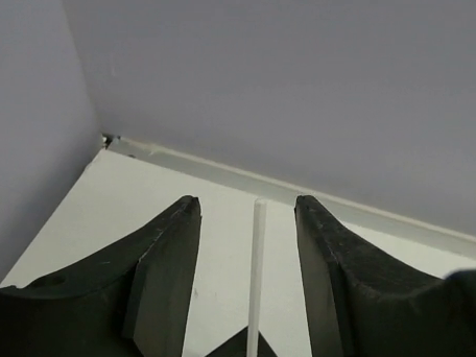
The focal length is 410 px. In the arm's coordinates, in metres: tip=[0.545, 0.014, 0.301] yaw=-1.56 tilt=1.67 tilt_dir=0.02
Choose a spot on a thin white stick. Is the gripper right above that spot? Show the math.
Thin white stick: pixel (255, 331)
Where the gripper would land: (226, 351)
Error right in the picture ≈ 0.016 m
Error up in the picture ≈ 0.009 m
Picture right, in the arm's axes = (cos(yaw), sin(yaw)) = (cos(-1.56), sin(-1.56)) = (0.011, -1.000)
Picture up, in the arm's axes = (-sin(yaw), cos(yaw)) = (1.000, 0.011)
Move = error right × picture right + error up × picture up = 0.016 × (0.011, -1.000) + 0.009 × (1.000, 0.011) = (0.009, -0.016) m
New position = tip + move = (0.545, 0.014) + (0.009, -0.016) = (0.554, -0.002) m
Distance to move = √(0.009² + (-0.016)²) = 0.018 m
Lined up (within 0.02 m)? 0.018 < 0.02, so yes
